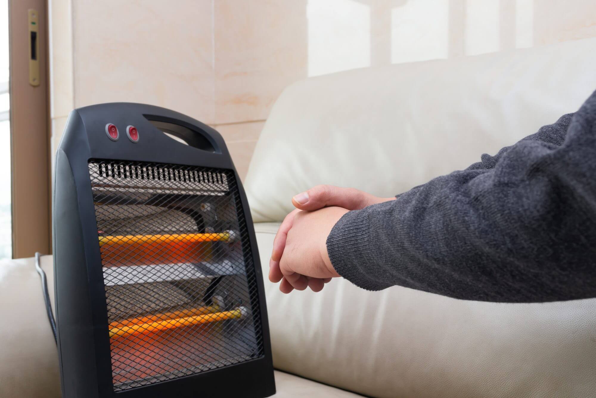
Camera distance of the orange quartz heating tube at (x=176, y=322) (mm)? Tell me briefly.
It's roughly 818 mm from the lens.
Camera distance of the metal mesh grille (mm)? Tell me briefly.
It's roughly 834 mm from the lens.
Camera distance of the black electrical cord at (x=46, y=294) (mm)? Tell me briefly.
It's roughly 951 mm from the lens.
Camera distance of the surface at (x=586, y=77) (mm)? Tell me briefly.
It's roughly 949 mm from the lens.
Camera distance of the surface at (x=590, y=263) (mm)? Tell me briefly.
It's roughly 488 mm from the lens.
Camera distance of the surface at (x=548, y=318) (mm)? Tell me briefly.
It's roughly 829 mm from the lens.
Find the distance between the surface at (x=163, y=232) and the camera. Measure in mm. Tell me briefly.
Roughly 836 mm.
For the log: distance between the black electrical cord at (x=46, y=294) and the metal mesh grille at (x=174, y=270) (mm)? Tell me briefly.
Estimated: 245 mm.
